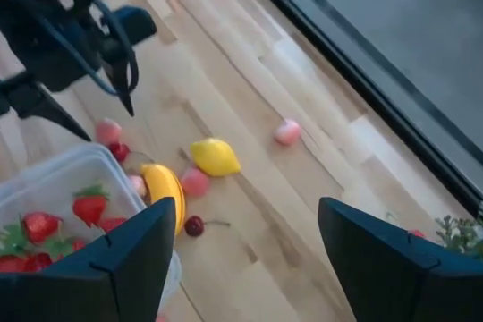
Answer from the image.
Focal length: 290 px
Query: Is it wrong to say that the red cherry at 118,148 sits left of the strawberry at 41,224 from the camera's point of view?
Result: Yes.
Query: Pushing the red cherry at 118,148 from its right side in the image, would it travel toward the middle or the edge of the photo?
Result: The edge.
Query: Sweeping a ruler's edge bottom-to-top across the picture, which object does it meet first, the strawberry at 41,224 or the red cherry at 118,148?
Result: The strawberry.
Query: If the image is read out row by row starting from the top, is the red cherry at 118,148 reached before the strawberry at 41,224?
Result: Yes.
Query: If the strawberry at 41,224 were removed, would the number of items to the right of the gripper, from the camera's view, go down?
Result: No.
